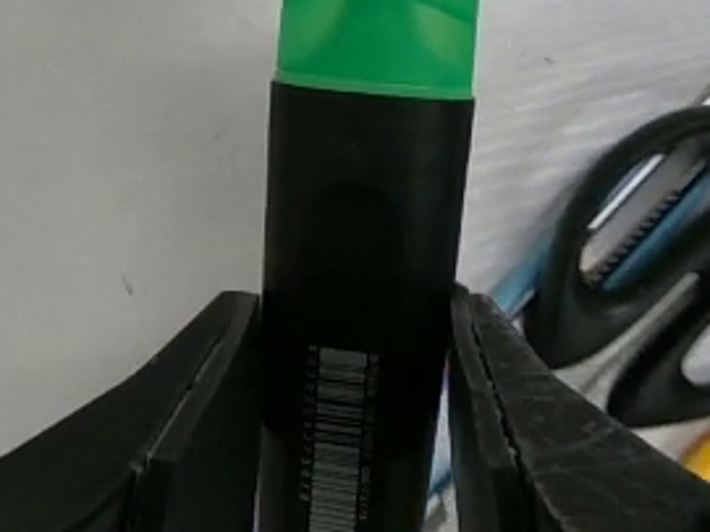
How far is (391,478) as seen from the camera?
139 millimetres

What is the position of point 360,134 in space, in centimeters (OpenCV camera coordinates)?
(0.1, -1.7, 12.8)

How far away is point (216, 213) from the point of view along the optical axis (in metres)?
0.206

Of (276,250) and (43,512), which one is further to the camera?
(276,250)

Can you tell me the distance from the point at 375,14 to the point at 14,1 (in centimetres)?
10.4

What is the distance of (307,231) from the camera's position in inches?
5.21

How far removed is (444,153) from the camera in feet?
0.424

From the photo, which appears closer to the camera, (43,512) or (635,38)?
(43,512)

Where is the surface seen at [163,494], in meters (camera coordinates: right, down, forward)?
(-0.014, 0.017, 0.079)

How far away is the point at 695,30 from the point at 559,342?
0.070 metres

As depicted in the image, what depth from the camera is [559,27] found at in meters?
0.204

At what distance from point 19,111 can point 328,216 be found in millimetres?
97

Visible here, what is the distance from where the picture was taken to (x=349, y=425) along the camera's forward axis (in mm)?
138

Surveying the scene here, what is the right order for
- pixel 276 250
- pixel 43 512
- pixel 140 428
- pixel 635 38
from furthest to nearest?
pixel 635 38
pixel 276 250
pixel 140 428
pixel 43 512

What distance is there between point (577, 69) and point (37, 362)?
123 millimetres

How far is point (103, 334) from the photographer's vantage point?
8.18 inches

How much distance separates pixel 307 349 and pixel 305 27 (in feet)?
0.137

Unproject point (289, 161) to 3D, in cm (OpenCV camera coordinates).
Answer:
(-0.8, -1.4, 13.1)

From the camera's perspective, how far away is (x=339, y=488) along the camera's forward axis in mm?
140

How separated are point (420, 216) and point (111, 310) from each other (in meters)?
0.097

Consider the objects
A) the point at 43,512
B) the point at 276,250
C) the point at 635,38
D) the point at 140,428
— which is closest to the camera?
the point at 43,512

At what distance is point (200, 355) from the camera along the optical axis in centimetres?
11.5
